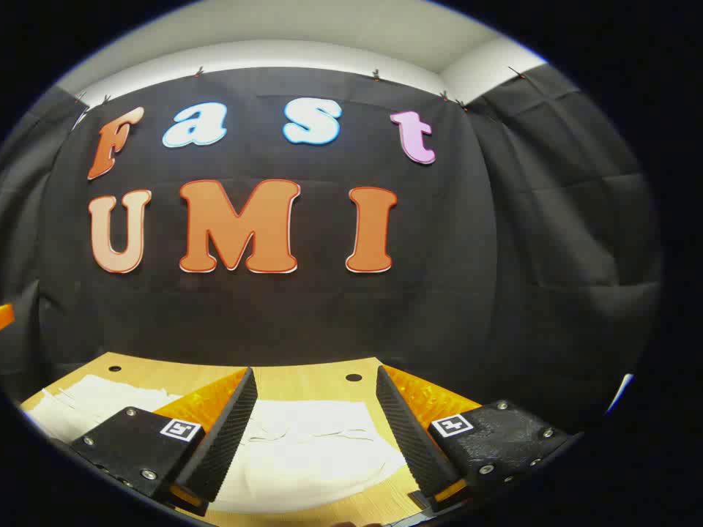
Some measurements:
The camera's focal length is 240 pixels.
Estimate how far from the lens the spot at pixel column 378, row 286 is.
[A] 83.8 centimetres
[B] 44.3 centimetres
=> A
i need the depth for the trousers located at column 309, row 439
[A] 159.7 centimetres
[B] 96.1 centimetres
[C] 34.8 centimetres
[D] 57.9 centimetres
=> C
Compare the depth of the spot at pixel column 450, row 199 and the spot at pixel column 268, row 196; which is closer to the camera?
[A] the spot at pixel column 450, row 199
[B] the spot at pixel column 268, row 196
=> B
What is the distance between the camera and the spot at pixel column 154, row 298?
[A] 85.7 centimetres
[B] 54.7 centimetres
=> B
